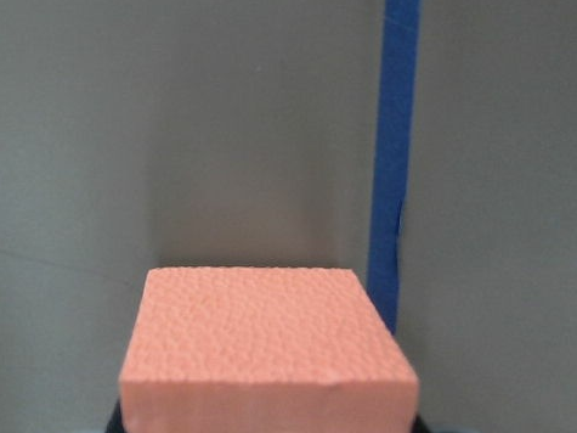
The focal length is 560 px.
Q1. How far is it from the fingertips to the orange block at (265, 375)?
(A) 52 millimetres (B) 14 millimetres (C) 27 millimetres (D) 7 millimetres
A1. A

